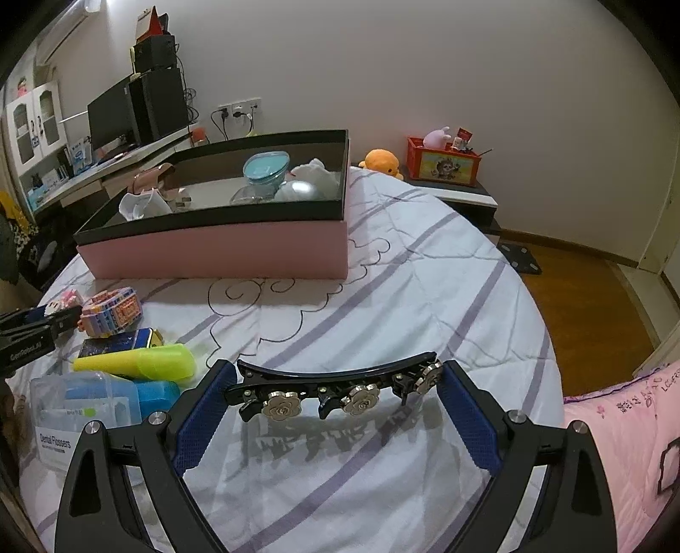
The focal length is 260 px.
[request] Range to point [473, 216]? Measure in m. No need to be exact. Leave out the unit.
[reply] 0.99
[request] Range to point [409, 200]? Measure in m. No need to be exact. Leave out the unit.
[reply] 0.26
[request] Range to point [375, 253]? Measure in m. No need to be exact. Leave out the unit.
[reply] 0.20
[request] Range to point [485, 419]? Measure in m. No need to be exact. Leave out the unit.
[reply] 0.06
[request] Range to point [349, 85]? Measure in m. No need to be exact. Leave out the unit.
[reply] 0.94
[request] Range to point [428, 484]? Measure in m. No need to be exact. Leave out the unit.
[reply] 0.09
